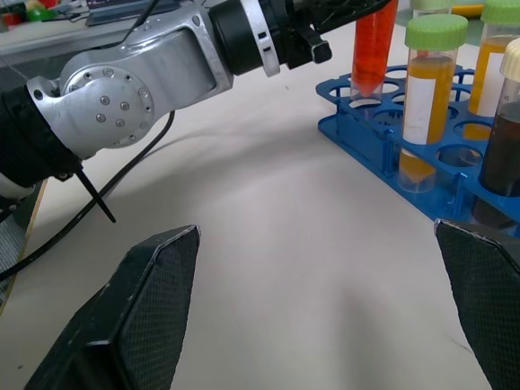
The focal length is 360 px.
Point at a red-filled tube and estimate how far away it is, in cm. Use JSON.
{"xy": [374, 29], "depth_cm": 27.1}
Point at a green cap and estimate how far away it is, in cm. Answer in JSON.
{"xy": [442, 31], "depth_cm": 20.2}
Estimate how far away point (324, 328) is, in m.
0.185
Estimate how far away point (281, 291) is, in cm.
20.8
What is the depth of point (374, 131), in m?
0.275
